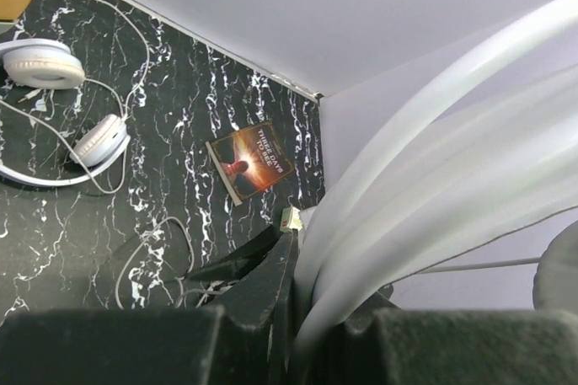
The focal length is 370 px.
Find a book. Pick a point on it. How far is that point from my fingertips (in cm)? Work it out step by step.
Where the fingertips would meet: pixel (307, 239), depth ≈ 14.9 cm
Book: pixel (249, 157), depth ≈ 81.8 cm
Ahead = object depth - fingertip depth = 81.8 - 14.9 = 66.9 cm
Right of the fingertips ≈ -14.1 cm
Down from the fingertips ≈ -10.2 cm
Straight-line distance = √(ahead² + right² + down²) = √(66.9² + (-14.1)² + (-10.2)²) = 69.1 cm
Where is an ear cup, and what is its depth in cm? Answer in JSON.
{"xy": [40, 66], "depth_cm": 47.2}
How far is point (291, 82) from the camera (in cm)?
101.5
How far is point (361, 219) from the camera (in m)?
0.097
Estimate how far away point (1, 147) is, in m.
0.476
